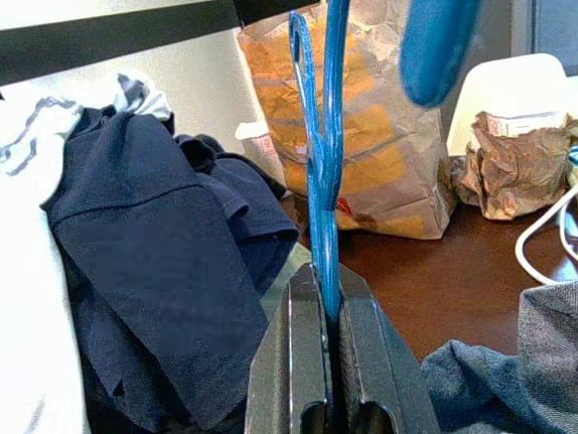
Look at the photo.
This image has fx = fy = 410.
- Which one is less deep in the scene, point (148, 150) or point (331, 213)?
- point (331, 213)
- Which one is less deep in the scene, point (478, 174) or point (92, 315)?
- point (92, 315)
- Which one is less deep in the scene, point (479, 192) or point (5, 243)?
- point (5, 243)
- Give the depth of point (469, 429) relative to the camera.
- approximately 9.1 in
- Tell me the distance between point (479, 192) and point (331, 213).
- approximately 16.2 in
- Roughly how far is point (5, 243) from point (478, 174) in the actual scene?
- approximately 17.5 in
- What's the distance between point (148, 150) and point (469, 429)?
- approximately 12.0 in
